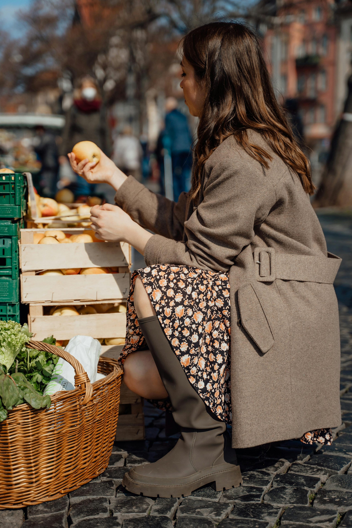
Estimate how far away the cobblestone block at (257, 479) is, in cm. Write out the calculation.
Opposite edges: (242, 478), (272, 478)
True size ≈ 12.2 cm
Size in pixels = 272 − 242 = 30 px
Focal length ≈ 550 px
Distance = focal length × true size / size in pixels = 550 × 12.2 / 30 = 223.7 cm
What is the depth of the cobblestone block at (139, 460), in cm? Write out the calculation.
Opposite edges: (125, 465), (148, 460)
True size ≈ 10.0 cm
Size in pixels = √((148 − 125)² + (465 − 460)²) = 24 px
Distance = focal length × true size / size in pixels = 550 × 10.0 / 24 = 229.2 cm
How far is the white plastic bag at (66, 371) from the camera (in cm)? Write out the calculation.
Opposite edges: (51, 376), (105, 376)
True size ≈ 21.4 cm
Size in pixels = 105 − 51 = 54 px
Distance = focal length × true size / size in pixels = 550 × 21.4 / 54 = 218.0 cm
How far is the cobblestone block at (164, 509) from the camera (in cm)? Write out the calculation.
Opposite edges: (151, 508), (177, 508)
True size ≈ 9.5 cm
Size in pixels = 177 − 151 = 26 px
Distance = focal length × true size / size in pixels = 550 × 9.5 / 26 = 201.0 cm
